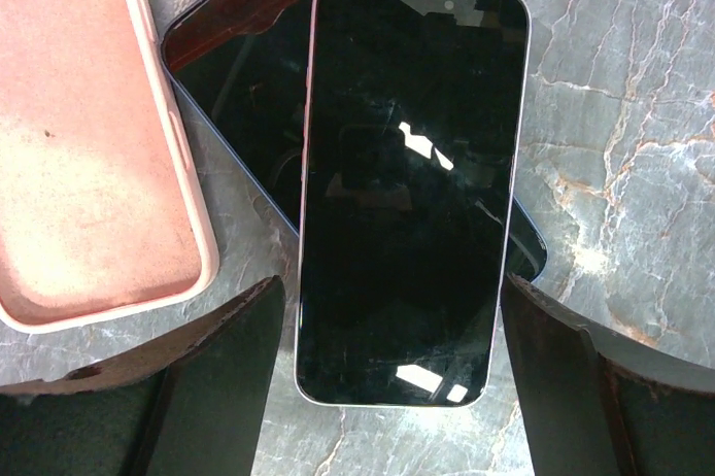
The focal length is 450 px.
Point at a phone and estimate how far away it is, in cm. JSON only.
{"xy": [419, 42], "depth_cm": 14.3}
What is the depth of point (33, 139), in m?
0.150
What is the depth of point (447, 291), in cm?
16.0
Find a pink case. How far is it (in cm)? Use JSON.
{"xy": [80, 208], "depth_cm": 15.5}
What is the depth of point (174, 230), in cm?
15.9
